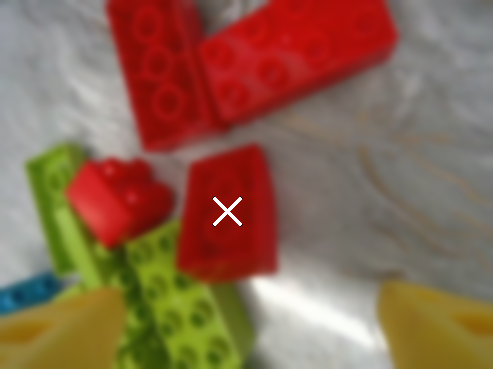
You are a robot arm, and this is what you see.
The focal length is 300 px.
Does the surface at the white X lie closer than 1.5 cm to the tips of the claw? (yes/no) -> no
